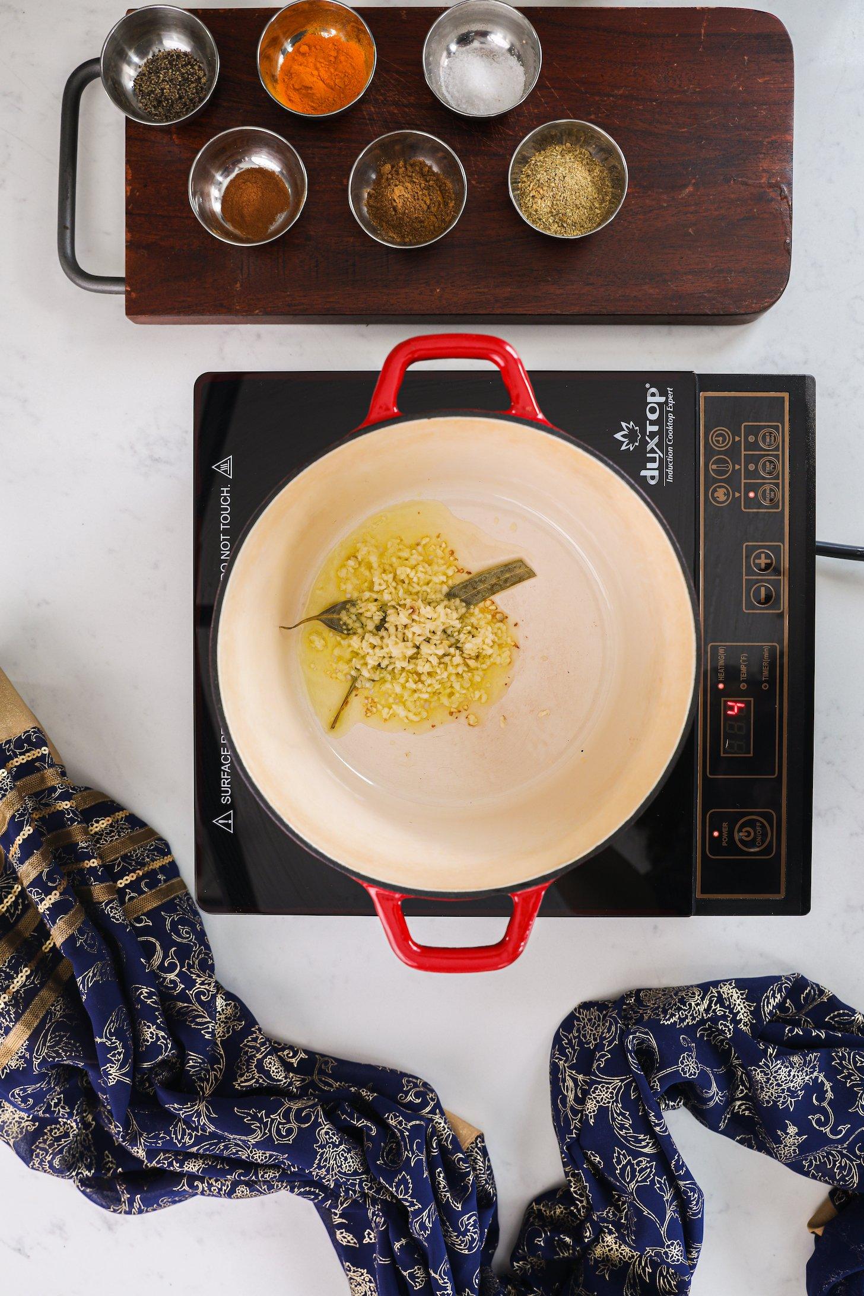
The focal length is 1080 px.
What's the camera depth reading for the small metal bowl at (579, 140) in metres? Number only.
0.569

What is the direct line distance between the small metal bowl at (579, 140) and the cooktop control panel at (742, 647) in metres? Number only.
0.280

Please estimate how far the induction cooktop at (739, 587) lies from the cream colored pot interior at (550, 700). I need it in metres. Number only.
0.116

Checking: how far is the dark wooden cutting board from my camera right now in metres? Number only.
0.579

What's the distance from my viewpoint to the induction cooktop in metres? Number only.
0.570

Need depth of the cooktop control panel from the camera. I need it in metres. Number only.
0.571

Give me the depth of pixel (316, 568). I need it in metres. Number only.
0.591

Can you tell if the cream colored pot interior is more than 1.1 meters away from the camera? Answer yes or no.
no

